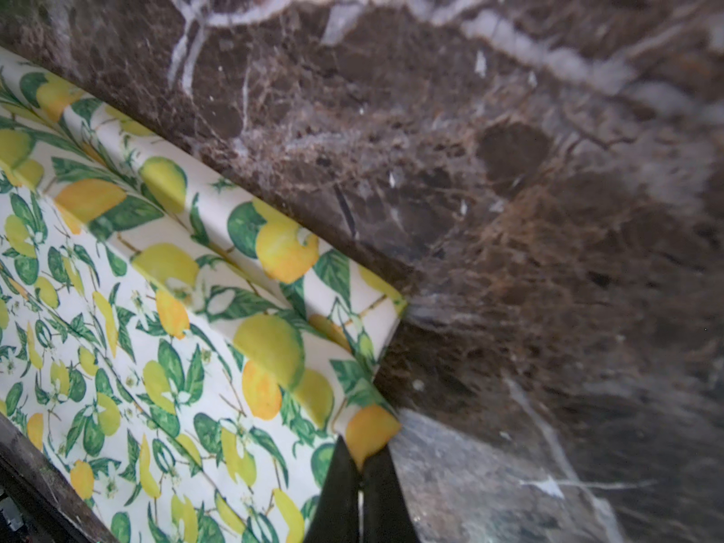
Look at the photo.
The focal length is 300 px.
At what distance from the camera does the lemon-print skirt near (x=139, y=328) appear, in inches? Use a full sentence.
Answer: The range from the camera to the lemon-print skirt near (x=139, y=328) is 5.6 inches.
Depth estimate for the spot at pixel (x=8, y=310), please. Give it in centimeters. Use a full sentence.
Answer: From where the picture was taken, the spot at pixel (x=8, y=310) is about 20.2 centimeters away.
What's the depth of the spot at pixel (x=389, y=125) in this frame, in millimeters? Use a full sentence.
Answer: In this image, the depth of the spot at pixel (x=389, y=125) is roughly 87 millimeters.
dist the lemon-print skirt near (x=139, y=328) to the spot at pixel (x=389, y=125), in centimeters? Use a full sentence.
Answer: A string stretched from the lemon-print skirt near (x=139, y=328) to the spot at pixel (x=389, y=125) would measure 13.9 centimeters.
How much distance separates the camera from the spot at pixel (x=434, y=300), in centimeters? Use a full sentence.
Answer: The distance from the camera to the spot at pixel (x=434, y=300) is 9.3 centimeters.
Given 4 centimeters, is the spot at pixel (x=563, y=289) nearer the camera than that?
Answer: No
